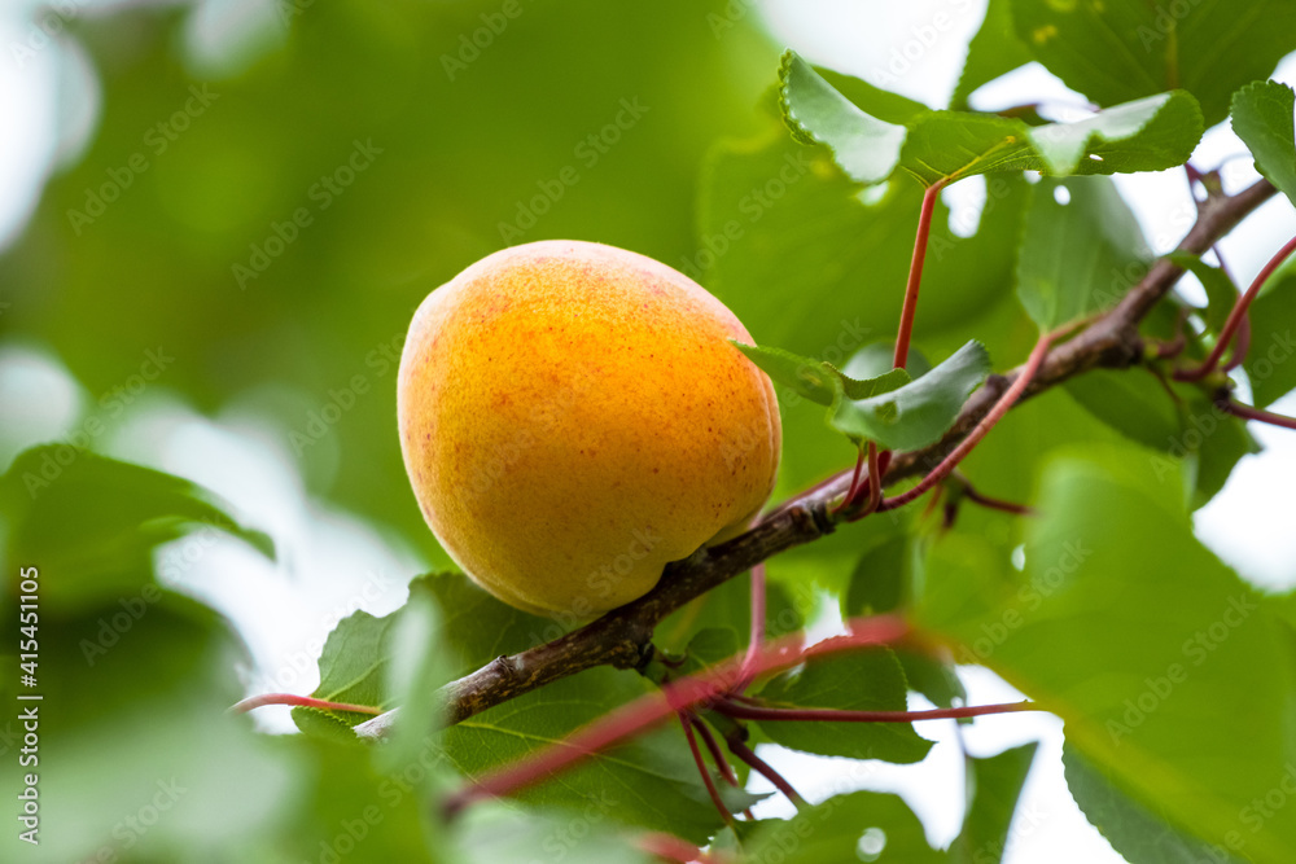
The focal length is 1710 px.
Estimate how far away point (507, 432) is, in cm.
19.2
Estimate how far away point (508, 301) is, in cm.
19.8
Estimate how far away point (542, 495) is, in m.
0.193
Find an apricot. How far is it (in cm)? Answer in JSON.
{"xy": [581, 422], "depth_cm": 19.1}
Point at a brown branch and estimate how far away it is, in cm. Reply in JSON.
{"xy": [815, 504], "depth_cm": 20.7}
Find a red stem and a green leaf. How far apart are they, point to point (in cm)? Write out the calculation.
Red stem: pixel (668, 705), depth ~ 20.4 cm
Green leaf: pixel (603, 775), depth ~ 20.9 cm
Offset in the image plane ~ 1.2 cm
Depth offset = 20.9 - 20.4 = 0.5 cm
Total distance = sqrt(offset in the image plane**2 + depth offset**2) = sqrt(1.2**2 + 0.5**2) = 1.3 cm
